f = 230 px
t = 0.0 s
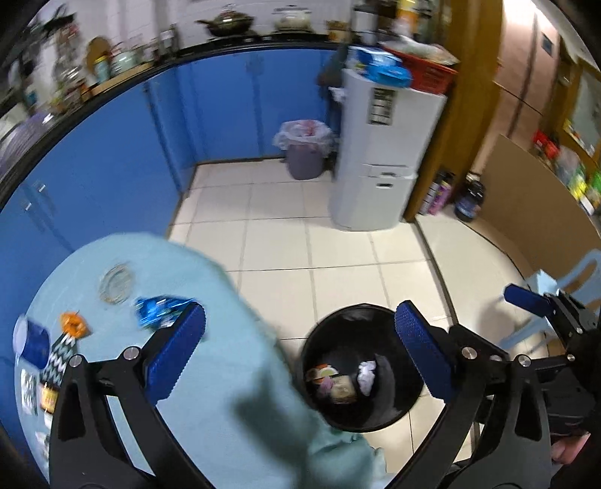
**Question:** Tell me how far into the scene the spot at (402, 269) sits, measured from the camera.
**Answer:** Looks like 97 centimetres.

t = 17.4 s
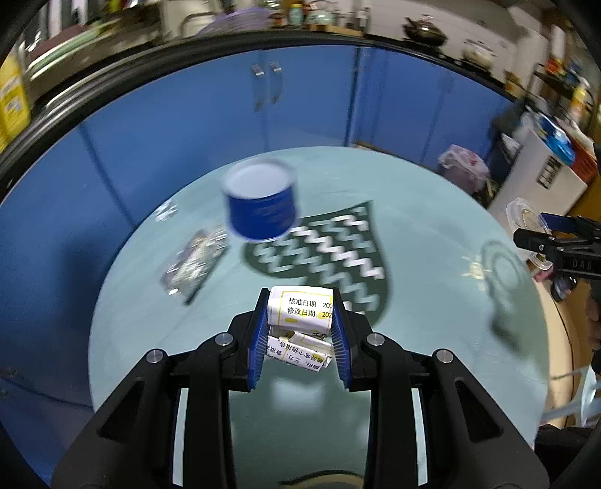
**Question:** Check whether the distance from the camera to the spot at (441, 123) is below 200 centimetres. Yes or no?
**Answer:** yes

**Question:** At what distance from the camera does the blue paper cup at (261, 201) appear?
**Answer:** Close to 20 centimetres.

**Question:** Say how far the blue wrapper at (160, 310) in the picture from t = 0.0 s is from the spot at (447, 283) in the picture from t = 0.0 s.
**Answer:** Just about 105 centimetres.

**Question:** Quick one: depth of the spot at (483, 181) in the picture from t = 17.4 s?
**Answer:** About 102 centimetres.

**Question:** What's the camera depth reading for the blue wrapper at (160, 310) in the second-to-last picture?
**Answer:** Approximately 20 centimetres.

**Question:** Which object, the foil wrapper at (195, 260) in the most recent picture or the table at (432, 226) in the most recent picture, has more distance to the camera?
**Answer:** My answer is the table.

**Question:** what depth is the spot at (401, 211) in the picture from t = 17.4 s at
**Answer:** I'd say 27 centimetres.

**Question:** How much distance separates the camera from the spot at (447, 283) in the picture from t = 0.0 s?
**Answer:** It's roughly 87 centimetres from the lens.

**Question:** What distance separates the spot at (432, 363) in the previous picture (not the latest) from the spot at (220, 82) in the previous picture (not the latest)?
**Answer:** 142 centimetres

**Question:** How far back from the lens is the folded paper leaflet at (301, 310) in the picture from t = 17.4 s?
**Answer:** Depth: 10 centimetres.

